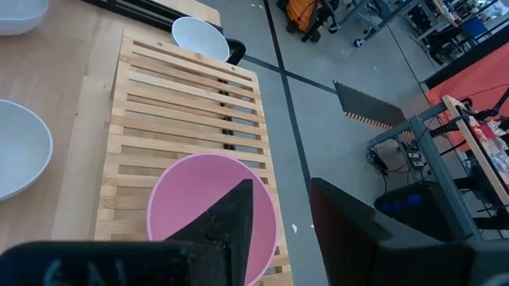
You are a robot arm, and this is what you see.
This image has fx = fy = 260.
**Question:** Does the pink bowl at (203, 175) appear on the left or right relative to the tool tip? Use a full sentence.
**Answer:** Measured against the claw, the pink bowl at (203, 175) lies left.

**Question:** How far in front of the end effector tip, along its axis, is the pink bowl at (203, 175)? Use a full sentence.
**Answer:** The approach-axis offset between the TCP and the pink bowl at (203, 175) is 0.176 m.

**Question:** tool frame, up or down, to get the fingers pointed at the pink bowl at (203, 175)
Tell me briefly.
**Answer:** The gripper should go down.

